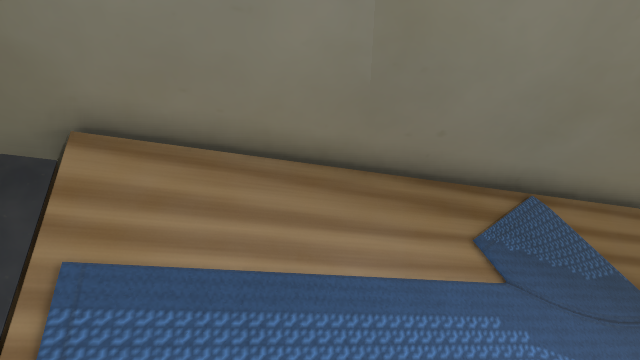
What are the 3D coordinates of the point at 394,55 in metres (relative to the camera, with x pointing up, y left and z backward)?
(0.117, -0.070, -0.425)

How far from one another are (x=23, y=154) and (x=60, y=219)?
0.455 ft

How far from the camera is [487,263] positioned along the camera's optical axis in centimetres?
49.4

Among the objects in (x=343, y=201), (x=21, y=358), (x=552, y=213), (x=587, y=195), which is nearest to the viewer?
(x=21, y=358)

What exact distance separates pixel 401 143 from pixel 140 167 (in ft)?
0.915

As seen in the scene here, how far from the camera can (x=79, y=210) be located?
37.4 centimetres

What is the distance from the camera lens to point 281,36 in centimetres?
39.3

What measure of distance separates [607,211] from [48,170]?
0.694 m

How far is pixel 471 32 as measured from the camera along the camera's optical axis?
41.7 centimetres

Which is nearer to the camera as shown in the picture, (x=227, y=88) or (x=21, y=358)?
(x=21, y=358)

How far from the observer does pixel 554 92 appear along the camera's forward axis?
49.0 cm

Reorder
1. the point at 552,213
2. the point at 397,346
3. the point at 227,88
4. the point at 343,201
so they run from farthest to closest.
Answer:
the point at 552,213 → the point at 343,201 → the point at 227,88 → the point at 397,346

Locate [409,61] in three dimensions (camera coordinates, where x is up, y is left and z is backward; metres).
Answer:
(0.113, -0.085, -0.432)

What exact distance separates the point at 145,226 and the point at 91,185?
0.062 m

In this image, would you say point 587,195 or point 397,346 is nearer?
point 397,346

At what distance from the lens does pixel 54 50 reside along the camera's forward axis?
0.374 m

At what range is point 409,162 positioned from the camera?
0.546m

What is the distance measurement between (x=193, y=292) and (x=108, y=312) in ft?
0.201

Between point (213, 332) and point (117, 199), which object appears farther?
point (117, 199)

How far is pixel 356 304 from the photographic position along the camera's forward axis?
1.308 feet

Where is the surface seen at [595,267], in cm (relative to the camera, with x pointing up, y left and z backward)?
(-10.5, -33.1, -54.5)

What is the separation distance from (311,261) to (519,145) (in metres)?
0.305

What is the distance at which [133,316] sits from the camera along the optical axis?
32.9cm
